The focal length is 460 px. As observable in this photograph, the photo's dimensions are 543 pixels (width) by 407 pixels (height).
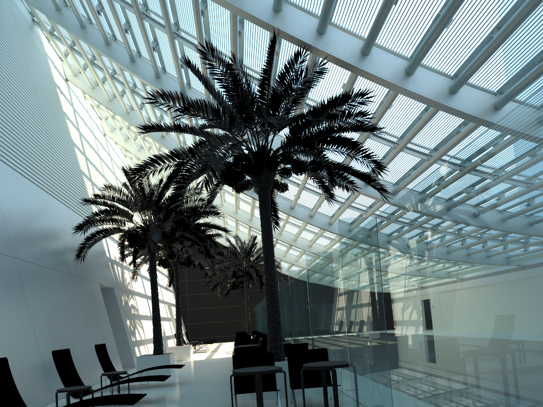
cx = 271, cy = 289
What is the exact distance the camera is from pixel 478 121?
9.32 meters

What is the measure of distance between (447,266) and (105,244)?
17412 millimetres

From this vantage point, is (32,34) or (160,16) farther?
(32,34)

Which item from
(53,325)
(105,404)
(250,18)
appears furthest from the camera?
(53,325)

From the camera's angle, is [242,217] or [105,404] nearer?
[105,404]

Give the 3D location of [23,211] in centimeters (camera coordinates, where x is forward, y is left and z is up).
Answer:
(1147, 615, 194)

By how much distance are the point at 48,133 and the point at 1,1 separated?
4127 mm

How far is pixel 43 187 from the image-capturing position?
1345 centimetres

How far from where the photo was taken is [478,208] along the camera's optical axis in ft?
11.5

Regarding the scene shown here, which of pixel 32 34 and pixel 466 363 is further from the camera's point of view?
pixel 32 34

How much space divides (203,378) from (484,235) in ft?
33.7

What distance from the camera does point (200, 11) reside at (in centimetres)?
1041

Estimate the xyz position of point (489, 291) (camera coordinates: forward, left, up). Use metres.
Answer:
(3.41, -1.61, -0.01)

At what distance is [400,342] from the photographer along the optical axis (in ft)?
17.6

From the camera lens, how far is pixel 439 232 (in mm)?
4169

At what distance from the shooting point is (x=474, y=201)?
3.54 meters

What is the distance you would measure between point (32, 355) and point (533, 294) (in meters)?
9.58

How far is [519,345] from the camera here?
3.09m

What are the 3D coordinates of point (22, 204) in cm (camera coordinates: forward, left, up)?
(1149, 620, 211)

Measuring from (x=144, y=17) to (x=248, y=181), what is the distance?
598 cm

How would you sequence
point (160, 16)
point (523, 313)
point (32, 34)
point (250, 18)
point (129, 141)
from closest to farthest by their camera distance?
point (523, 313), point (250, 18), point (160, 16), point (32, 34), point (129, 141)

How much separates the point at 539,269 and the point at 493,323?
658 millimetres

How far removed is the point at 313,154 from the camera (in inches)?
325
